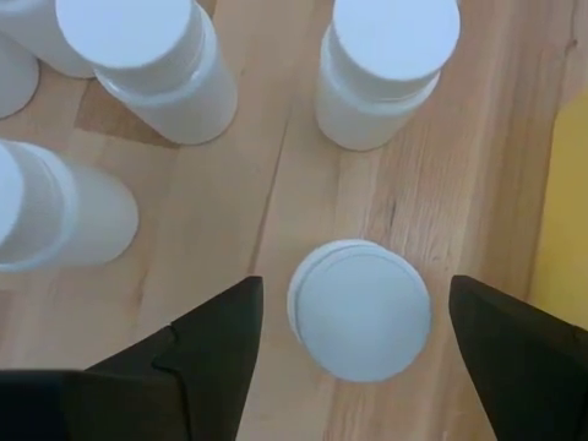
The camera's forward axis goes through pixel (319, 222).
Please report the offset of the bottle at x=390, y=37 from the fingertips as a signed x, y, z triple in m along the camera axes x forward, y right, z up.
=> (-0.002, 0.008, 0.069)
